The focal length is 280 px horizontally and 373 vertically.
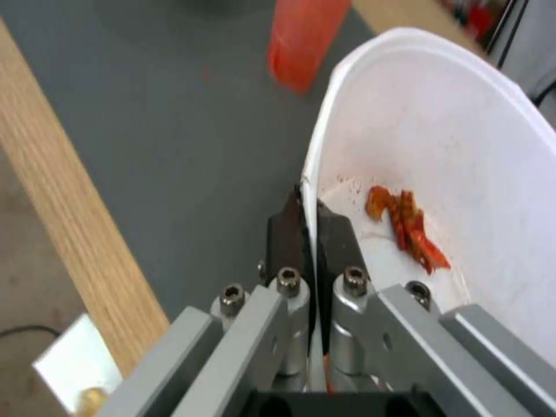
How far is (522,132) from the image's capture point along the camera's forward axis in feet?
0.57

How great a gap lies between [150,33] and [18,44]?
0.10 meters

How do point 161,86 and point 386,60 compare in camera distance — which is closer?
point 386,60

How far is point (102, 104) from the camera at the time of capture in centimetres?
23.1

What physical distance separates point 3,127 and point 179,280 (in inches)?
6.04

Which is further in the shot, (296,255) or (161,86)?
(161,86)

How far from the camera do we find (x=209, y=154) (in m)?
0.24

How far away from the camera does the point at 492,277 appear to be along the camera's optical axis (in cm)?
20.3

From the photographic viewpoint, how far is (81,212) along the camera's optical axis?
0.643 ft

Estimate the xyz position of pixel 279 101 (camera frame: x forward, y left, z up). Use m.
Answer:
(0.293, 0.001, 0.084)

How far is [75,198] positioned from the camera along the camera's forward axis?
0.20 metres

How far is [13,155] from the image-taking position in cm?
19.7

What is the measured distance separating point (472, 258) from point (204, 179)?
0.701 ft

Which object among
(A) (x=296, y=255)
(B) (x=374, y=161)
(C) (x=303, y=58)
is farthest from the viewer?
(C) (x=303, y=58)

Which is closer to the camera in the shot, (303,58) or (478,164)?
(478,164)

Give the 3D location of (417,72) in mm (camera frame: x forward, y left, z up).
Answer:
(171, -84, 63)

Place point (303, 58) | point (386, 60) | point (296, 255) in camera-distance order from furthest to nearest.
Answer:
point (303, 58) > point (386, 60) > point (296, 255)

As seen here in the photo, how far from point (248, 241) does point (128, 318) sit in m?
0.09

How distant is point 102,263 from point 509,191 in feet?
0.90

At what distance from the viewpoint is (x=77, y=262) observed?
184mm

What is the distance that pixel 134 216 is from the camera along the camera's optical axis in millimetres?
205

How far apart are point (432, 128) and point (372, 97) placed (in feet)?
0.17

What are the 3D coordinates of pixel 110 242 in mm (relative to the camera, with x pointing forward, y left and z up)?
(194, 117, -17)
